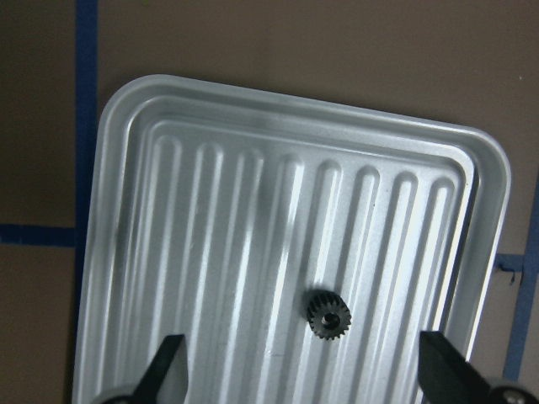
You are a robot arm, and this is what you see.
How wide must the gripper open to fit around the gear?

0.8 inches

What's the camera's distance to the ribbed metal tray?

7.7 inches

